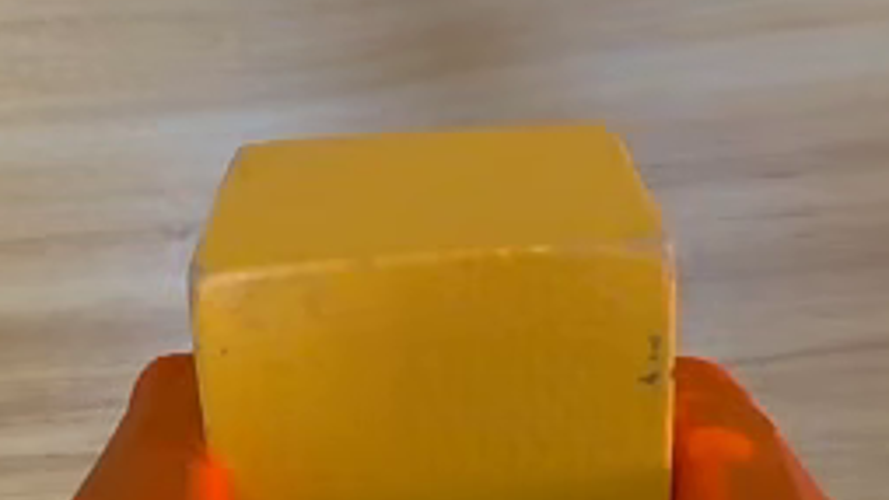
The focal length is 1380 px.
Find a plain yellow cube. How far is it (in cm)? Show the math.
Pixel: (432, 309)
Endpoints: (205, 415), (670, 392)
Size in pixels = √((670 - 205)² + (415 - 392)²) = 466 px
Real size ≈ 4.1 cm
Distance from the camera = focal length · real size / size in pixels = 1380 · 4.1 / 466 = 12.1 cm
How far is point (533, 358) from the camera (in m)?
0.118
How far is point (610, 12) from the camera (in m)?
0.256
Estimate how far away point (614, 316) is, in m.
0.116
